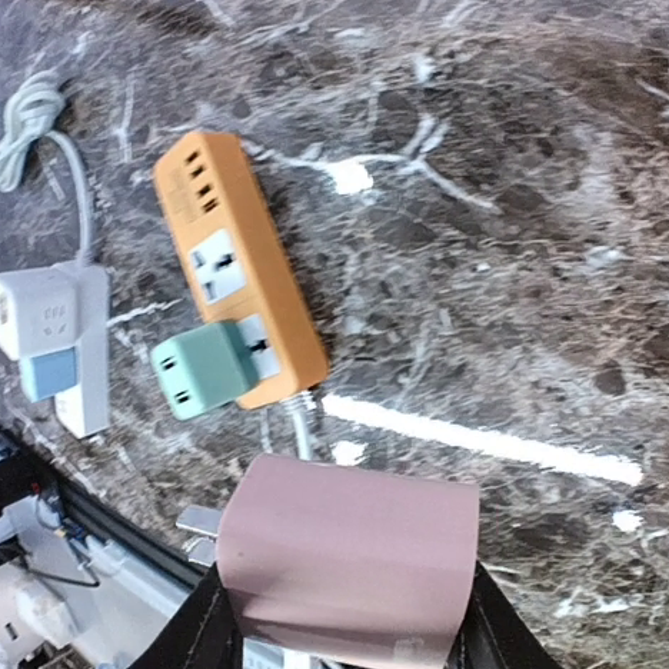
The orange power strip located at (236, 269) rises 3.1 cm from the tabletop.
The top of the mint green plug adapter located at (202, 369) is 7.6 cm above the tabletop.
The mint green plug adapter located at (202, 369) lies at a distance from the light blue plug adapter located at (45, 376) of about 20.4 cm.
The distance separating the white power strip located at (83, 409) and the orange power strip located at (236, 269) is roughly 24.2 cm.
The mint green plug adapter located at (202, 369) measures 5.1 cm across.
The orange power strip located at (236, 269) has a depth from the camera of 25.4 cm.
